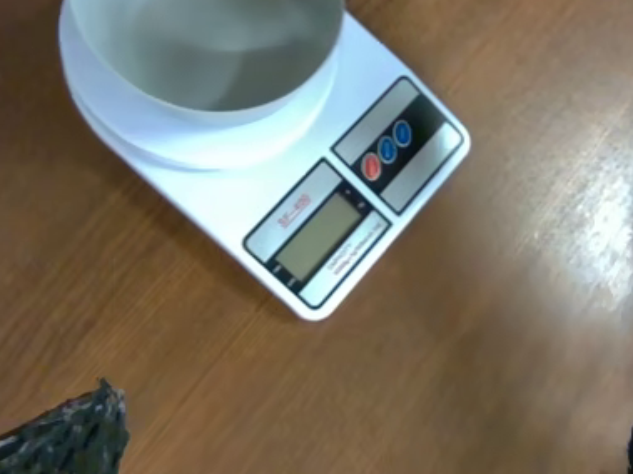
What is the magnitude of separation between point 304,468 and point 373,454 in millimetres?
39

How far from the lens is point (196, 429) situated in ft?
0.977

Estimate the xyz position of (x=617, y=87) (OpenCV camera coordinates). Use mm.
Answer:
(217, -109, 367)

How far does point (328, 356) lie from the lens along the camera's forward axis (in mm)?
312

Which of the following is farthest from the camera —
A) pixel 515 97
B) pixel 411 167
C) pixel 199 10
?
pixel 515 97

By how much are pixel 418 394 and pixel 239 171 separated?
0.163m

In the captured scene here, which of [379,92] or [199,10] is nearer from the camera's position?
[199,10]

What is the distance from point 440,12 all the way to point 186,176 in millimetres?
204

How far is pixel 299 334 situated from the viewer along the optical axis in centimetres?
31.2

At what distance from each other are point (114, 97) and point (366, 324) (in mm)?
180

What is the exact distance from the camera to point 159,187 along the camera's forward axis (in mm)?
297

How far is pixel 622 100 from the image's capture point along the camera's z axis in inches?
14.40

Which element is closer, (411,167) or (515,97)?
(411,167)

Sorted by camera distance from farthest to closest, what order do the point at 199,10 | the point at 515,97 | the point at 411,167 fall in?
the point at 515,97 → the point at 411,167 → the point at 199,10

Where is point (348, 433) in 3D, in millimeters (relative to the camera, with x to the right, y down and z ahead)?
(18, 110, 305)

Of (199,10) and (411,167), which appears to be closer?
(199,10)

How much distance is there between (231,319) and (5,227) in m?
0.127

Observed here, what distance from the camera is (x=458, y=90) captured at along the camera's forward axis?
1.155ft

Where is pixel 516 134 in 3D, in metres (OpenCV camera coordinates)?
(0.135, -0.069, 0.351)

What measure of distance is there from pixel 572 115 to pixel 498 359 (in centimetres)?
17.7

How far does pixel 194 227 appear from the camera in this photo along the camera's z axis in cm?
31.7

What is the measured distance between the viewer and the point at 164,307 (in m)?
0.308

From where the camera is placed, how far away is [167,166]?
11.66 inches
